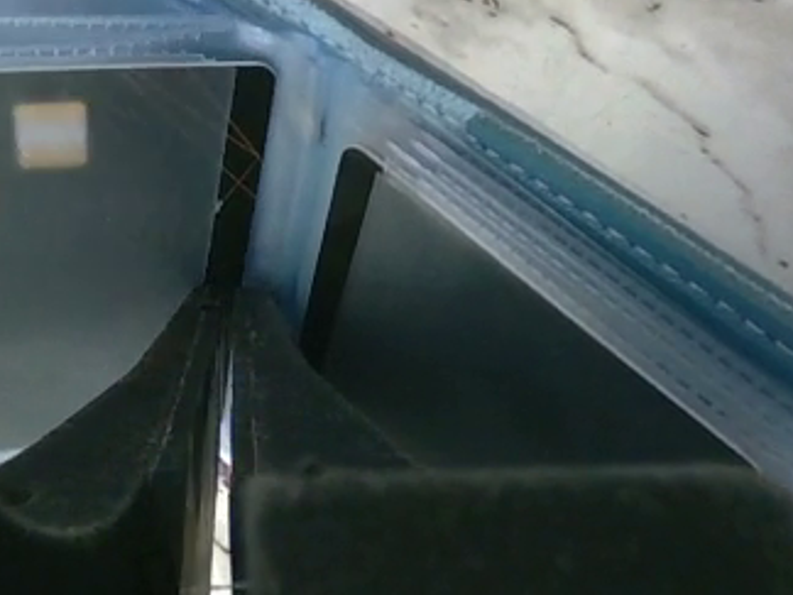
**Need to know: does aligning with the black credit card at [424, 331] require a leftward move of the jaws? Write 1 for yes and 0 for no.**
0

